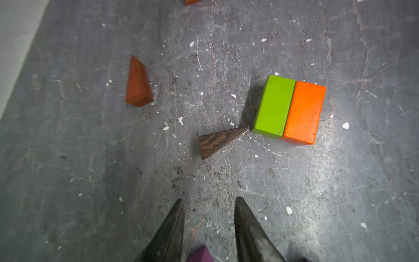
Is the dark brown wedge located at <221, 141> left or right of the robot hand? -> Right.
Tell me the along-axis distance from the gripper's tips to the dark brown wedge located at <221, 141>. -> 7.4 cm.
